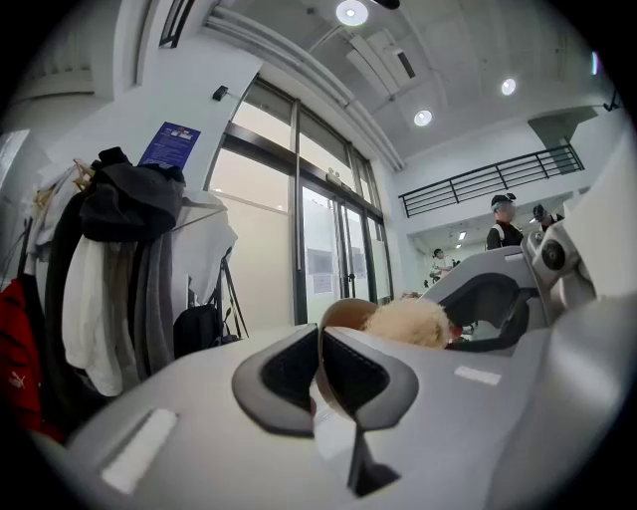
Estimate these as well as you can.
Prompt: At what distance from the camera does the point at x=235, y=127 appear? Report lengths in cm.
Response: 115.9 cm

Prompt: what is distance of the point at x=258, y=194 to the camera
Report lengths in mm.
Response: 1416 mm

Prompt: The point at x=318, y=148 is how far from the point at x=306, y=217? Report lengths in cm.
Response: 150.1 cm

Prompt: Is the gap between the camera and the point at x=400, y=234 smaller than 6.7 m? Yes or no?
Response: Yes

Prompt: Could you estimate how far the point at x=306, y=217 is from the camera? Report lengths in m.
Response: 1.766 m

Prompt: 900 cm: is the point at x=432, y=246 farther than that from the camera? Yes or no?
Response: No

